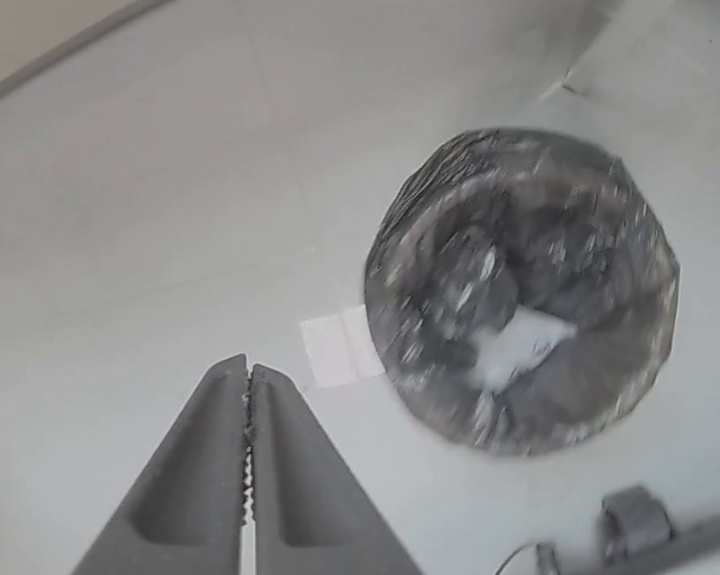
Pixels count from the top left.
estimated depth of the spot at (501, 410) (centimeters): 38.4
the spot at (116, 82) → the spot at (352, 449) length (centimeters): 69.3
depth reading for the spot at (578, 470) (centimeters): 63.2
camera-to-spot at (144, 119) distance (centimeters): 63.5
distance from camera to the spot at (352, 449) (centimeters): 67.0
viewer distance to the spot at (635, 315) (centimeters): 35.6
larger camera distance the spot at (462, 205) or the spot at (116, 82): spot at (116, 82)
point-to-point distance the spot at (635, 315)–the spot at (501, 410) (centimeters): 12.6
